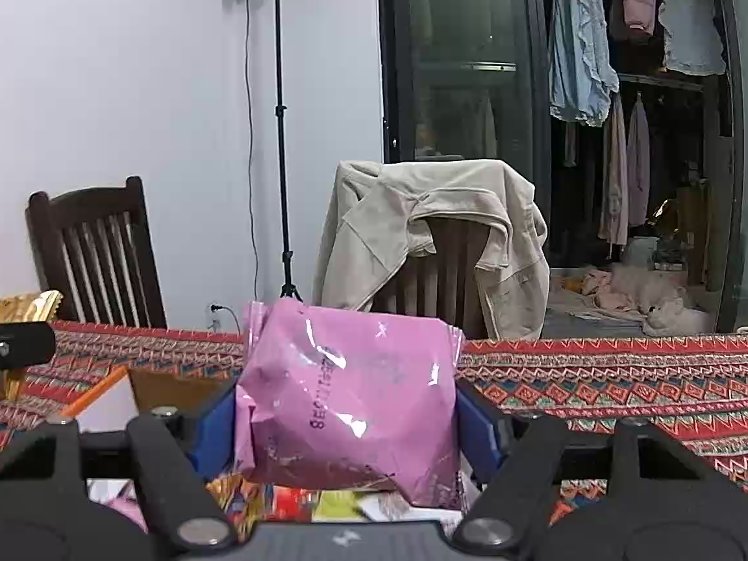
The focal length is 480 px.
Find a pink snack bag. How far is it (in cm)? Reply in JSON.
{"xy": [345, 400], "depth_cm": 12.2}
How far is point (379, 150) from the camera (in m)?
1.848
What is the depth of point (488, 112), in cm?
188.2
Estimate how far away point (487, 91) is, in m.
1.857
